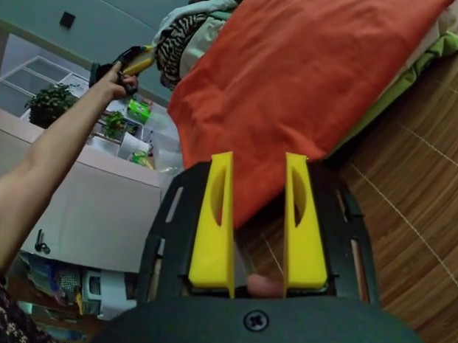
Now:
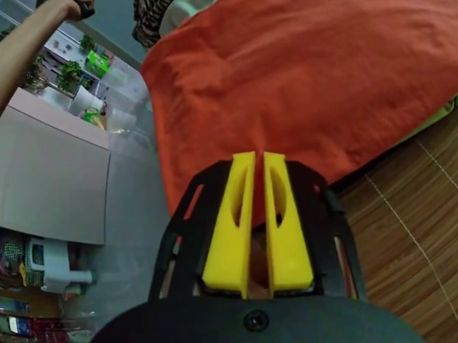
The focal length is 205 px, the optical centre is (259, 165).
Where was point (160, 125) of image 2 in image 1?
[185, 151]
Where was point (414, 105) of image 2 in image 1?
[363, 86]
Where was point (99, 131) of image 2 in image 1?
[148, 171]
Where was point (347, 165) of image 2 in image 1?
[316, 153]
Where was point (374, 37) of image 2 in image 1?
[322, 40]
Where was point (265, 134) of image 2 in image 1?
[253, 142]
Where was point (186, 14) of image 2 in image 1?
[196, 58]
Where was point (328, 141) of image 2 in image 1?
[296, 135]
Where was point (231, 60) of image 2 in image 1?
[227, 90]
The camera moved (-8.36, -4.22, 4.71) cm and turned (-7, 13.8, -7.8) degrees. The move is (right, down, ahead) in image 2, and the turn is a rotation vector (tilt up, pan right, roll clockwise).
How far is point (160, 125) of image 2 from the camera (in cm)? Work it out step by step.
Same point in image 1: (185, 151)
Lens distortion: too large to triangulate
Depth by eye: about 34.8 cm
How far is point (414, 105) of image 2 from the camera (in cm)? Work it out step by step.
Same point in image 1: (363, 86)
Lens distortion: too large to triangulate
Depth by eye: about 17.8 cm
